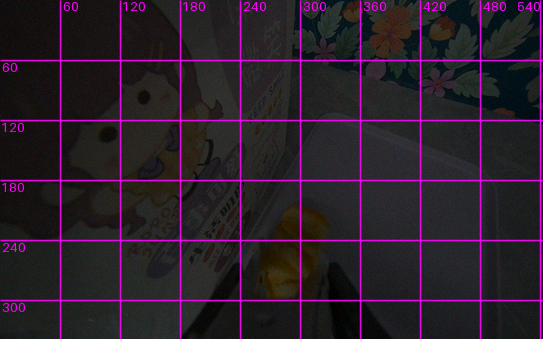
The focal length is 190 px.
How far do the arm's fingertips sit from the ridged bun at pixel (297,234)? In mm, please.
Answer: 101 mm.
